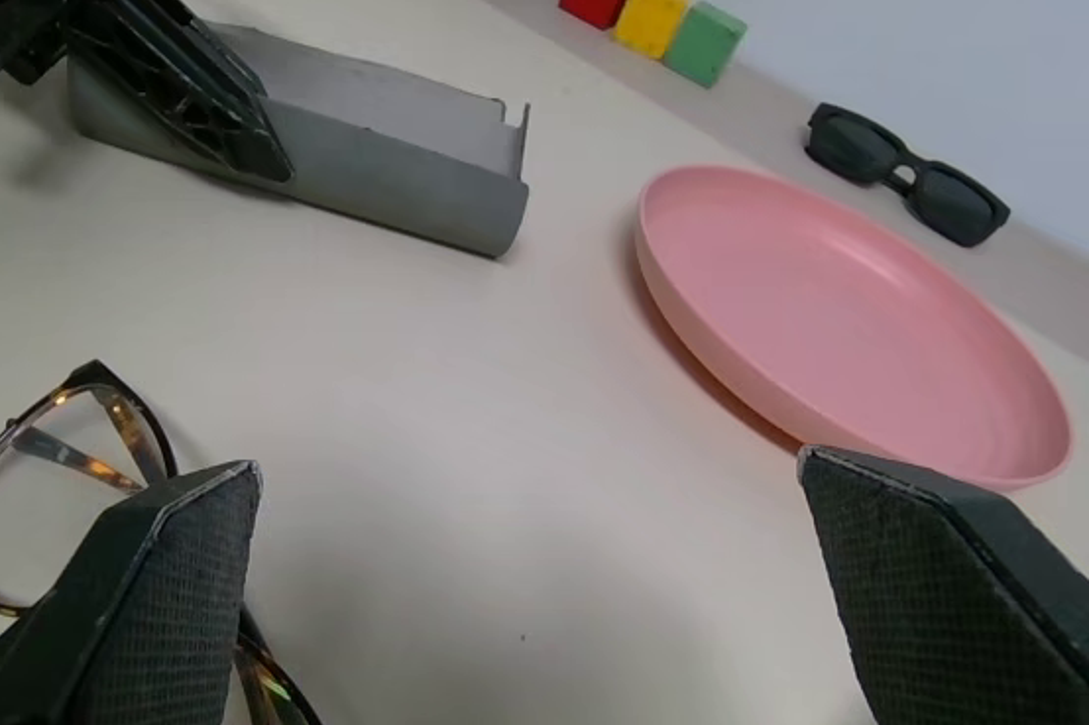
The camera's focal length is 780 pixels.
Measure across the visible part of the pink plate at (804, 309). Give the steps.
Physical size ~ 18.2 cm
Edge pixels: (640, 200), (1053, 475)
Size in pixels = sqrt((1053 - 640)**2 + (475 - 200)**2) = 496 px
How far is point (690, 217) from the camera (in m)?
0.349
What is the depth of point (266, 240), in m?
0.248
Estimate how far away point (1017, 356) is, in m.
0.334
